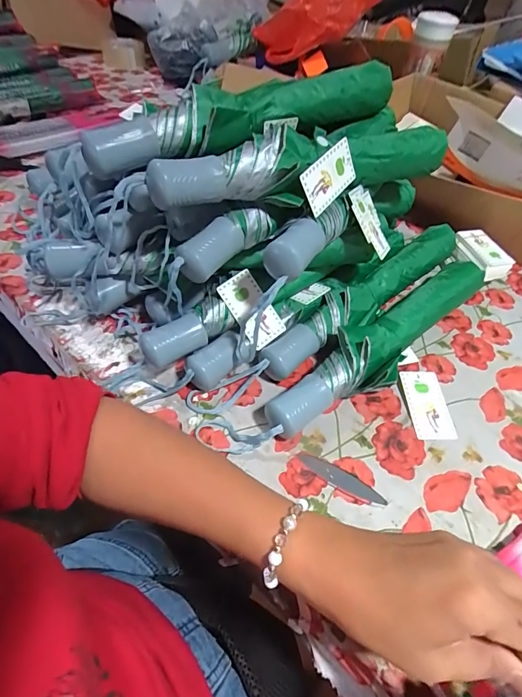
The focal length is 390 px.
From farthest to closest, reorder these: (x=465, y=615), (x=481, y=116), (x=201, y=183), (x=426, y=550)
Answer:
(x=481, y=116), (x=201, y=183), (x=426, y=550), (x=465, y=615)

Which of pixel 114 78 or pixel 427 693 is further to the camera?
pixel 114 78

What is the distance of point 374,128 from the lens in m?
0.46

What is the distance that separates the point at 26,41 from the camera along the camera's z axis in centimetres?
69.5

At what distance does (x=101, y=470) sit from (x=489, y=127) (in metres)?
0.65

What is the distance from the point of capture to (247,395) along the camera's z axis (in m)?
0.38

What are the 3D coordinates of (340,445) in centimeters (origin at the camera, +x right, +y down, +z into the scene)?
(7.3, 9.0, 35.7)

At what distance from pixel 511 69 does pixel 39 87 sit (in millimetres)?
806

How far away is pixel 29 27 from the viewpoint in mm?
869

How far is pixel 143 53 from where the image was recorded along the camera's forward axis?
2.806ft

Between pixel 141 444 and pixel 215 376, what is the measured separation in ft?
0.41

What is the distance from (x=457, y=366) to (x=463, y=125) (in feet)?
1.25

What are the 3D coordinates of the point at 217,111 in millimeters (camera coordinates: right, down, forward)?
(-38, -205, 334)

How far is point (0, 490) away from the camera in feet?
0.69

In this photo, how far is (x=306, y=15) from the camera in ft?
2.51

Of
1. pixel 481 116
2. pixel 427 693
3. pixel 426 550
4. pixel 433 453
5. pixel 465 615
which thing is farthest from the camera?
pixel 481 116

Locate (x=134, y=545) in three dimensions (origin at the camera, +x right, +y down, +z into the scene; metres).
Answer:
(-0.143, 0.223, 0.437)

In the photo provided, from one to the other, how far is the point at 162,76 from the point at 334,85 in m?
0.63

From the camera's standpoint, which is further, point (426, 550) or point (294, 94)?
point (294, 94)

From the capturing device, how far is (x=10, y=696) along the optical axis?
141mm

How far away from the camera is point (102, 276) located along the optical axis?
39.7 cm

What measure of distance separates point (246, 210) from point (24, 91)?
0.60 meters

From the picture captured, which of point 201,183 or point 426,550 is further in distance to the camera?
point 201,183
